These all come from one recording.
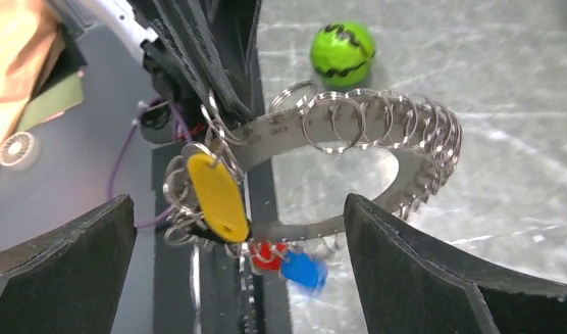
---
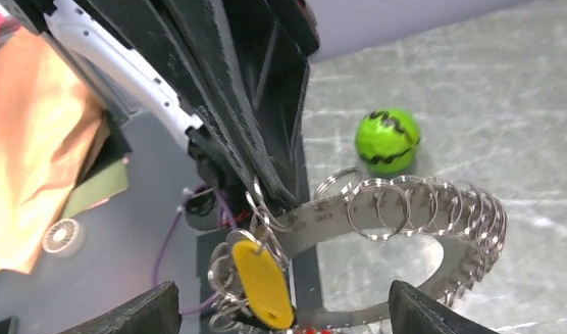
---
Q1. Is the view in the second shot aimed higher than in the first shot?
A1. yes

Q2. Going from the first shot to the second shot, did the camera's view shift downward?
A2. no

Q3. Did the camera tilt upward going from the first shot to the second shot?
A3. yes

